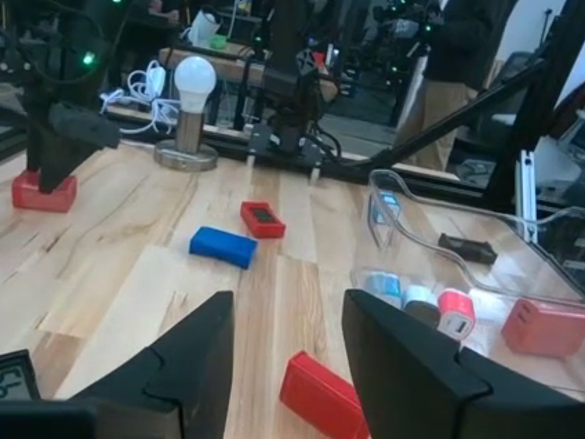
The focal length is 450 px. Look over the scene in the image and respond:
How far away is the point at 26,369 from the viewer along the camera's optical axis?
252 millimetres

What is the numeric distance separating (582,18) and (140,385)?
0.798 meters

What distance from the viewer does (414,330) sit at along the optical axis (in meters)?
0.083

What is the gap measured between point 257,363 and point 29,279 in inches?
7.82

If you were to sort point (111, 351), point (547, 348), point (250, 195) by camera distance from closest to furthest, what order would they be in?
point (111, 351), point (547, 348), point (250, 195)

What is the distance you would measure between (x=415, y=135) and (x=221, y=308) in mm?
701

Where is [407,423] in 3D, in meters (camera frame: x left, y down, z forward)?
(-0.019, 0.034, 0.074)

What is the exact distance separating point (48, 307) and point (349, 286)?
0.902 feet

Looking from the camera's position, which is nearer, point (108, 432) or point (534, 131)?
point (108, 432)

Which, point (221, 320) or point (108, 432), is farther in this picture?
point (221, 320)

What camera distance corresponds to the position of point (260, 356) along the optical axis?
1.081 ft

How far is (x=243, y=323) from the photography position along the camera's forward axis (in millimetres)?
361

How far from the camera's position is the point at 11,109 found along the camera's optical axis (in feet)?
1.949

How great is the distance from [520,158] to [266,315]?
562 millimetres

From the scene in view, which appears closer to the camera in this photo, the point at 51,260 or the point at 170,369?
the point at 170,369

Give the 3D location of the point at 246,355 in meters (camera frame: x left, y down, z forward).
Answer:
(0.035, 0.101, 0.328)

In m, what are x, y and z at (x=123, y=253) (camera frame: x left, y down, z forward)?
(0.162, 0.032, 0.414)

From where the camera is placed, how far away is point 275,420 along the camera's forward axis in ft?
0.919

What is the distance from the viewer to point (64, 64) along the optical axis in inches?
14.89

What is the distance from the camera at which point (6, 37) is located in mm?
347

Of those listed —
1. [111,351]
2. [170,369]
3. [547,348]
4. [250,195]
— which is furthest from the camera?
[250,195]

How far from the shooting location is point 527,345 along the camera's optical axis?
0.399m

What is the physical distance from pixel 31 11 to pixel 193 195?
0.911 feet
